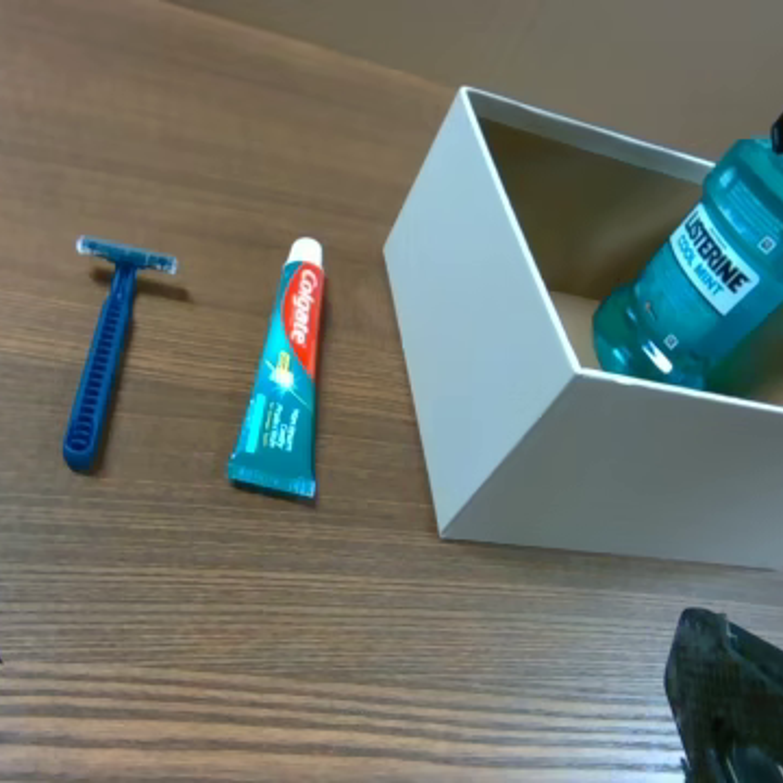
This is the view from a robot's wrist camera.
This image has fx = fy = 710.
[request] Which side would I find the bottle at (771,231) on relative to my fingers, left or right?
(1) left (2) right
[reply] 2
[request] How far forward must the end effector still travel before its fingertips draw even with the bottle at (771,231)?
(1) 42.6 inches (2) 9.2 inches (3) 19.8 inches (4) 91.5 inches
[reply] 2
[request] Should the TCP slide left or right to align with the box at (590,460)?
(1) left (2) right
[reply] 2
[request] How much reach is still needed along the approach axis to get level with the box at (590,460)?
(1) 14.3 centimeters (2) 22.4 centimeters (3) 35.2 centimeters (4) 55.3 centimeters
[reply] 1
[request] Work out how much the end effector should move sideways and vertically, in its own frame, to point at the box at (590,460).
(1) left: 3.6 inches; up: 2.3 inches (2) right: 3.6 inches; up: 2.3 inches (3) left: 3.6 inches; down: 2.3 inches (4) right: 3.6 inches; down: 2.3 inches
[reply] 4
